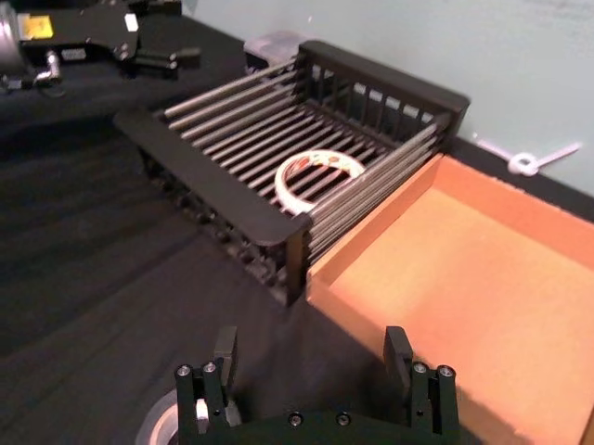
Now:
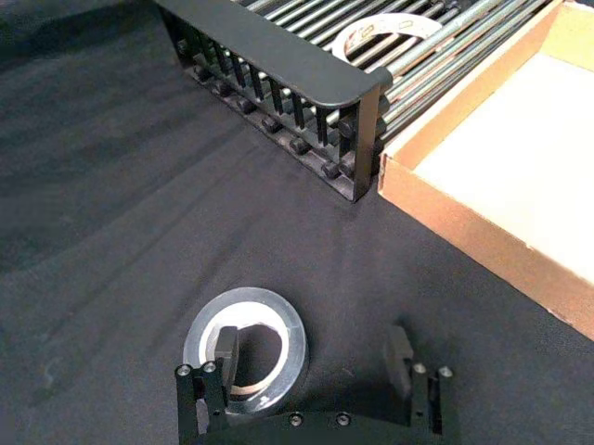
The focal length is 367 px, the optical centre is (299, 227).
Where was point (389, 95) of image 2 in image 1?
[312, 229]
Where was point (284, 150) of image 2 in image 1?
[232, 259]
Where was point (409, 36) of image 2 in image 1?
[336, 169]
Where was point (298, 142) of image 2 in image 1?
[244, 254]
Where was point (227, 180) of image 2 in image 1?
[182, 283]
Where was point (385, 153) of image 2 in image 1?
[310, 271]
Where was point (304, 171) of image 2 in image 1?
[248, 277]
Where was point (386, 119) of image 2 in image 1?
[310, 245]
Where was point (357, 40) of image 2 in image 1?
[296, 169]
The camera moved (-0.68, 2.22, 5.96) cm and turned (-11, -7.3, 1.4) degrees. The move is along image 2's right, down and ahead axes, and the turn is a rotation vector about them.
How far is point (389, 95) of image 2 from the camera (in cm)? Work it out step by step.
Same point in image 1: (312, 229)
Lens distortion: small
Corrected for the turn = (312, 229) rotated by (11, 7.3, -1.4) degrees = (359, 156)
Disparity in y = 156 - 95 = 61 px
Pixels from centre = 156 - 227 = -71 px
Depth = (focal length * move down - pixels from centre * move ahead) / disparity = (367 * 2.22 - (-71) * 5.96) / 61 = (814.74 - (-423.16)) / 61 = 1237.9 / 61 = 20.3 cm
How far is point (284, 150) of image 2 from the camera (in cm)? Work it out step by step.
Same point in image 1: (232, 259)
Lens distortion: small
Corrected for the turn = (232, 259) rotated by (11, 7.3, -1.4) degrees = (279, 189)
Disparity in y = 189 - 150 = 39 px
Pixels from centre = 189 - 227 = -38 px
Depth = (focal length * move down - pixels from centre * move ahead) / disparity = (367 * 2.22 - (-38) * 5.96) / 39 = (814.74 - (-226.48)) / 39 = 1041.22 / 39 = 26.7 cm
